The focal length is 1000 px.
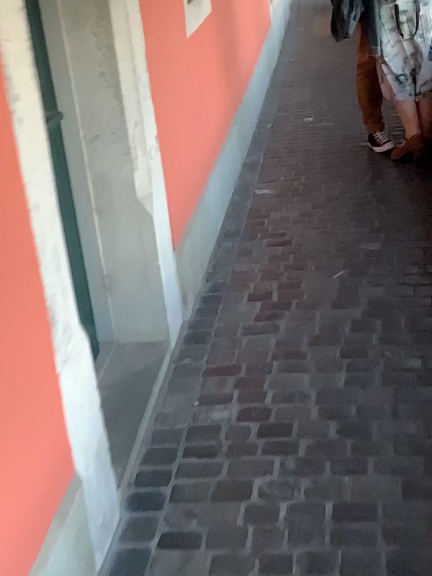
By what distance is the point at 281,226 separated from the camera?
13.6 feet

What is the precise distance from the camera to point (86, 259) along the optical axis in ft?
10.0

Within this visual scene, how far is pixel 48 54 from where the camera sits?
2.73 m

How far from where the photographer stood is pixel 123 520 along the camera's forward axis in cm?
235

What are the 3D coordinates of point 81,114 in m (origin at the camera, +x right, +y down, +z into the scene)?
(-0.40, -0.51, 2.92)

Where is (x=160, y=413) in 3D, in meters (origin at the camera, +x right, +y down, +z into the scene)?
(-0.15, 0.34, 2.79)

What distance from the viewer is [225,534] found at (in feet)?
7.42

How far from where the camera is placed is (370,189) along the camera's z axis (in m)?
4.44

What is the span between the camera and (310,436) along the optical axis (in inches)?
102

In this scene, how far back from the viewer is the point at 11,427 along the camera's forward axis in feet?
5.75

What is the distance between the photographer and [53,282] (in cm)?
205

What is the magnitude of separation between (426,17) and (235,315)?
6.91 ft

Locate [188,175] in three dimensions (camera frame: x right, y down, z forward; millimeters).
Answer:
(-105, -432, 3809)
